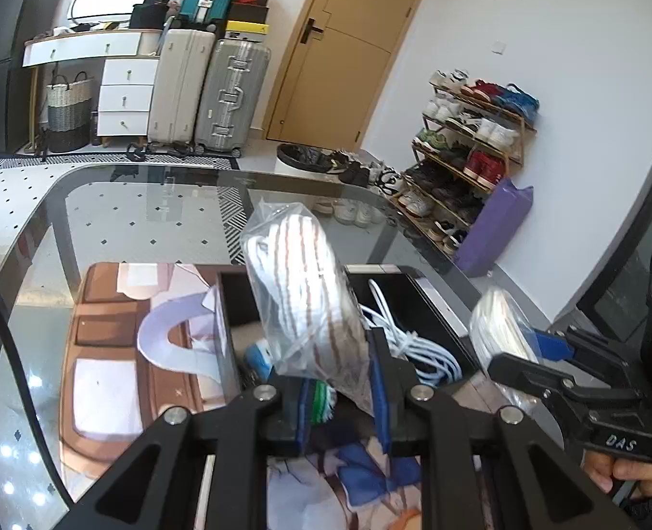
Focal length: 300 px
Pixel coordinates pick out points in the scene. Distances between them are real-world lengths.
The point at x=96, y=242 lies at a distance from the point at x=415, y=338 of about 35 centimetres.
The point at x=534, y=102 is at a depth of 107 centimetres.
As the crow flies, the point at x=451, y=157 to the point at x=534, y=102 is 60 centimetres.
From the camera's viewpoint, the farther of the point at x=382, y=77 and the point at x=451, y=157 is the point at x=382, y=77.
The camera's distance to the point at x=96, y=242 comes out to 27 centimetres.
